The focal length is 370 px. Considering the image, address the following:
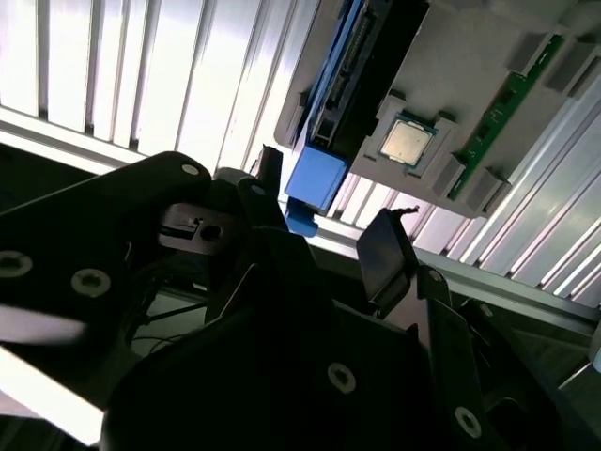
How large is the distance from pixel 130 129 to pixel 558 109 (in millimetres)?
357

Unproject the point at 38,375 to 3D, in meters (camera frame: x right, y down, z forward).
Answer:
(-0.040, 0.023, 0.057)

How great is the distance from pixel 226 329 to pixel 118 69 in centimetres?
30.0

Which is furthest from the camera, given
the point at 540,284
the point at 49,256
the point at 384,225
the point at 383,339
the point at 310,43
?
the point at 540,284

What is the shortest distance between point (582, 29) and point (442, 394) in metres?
0.312

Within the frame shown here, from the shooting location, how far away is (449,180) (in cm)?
30.6

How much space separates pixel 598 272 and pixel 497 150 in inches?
7.71

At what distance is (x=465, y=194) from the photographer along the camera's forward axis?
1.091 feet

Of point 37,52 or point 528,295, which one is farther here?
point 528,295

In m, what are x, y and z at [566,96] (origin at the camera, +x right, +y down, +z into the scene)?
(0.195, -0.093, 0.268)

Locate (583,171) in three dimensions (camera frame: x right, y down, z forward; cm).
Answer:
(25.2, -4.6, 32.6)

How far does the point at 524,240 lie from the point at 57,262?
403 mm

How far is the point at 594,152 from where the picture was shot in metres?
0.317

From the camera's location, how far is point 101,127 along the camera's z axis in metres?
0.325

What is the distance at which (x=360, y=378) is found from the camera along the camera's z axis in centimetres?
6.6

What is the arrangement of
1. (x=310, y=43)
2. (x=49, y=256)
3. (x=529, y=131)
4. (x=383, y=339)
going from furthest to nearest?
(x=529, y=131), (x=310, y=43), (x=383, y=339), (x=49, y=256)

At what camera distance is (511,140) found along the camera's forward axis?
1.010ft

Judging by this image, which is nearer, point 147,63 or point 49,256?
point 49,256

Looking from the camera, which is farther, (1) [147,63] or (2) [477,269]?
(2) [477,269]

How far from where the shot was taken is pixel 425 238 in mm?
370

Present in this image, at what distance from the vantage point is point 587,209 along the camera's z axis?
0.345 metres

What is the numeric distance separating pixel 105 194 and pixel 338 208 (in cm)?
28.9

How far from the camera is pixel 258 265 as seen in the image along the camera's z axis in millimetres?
89
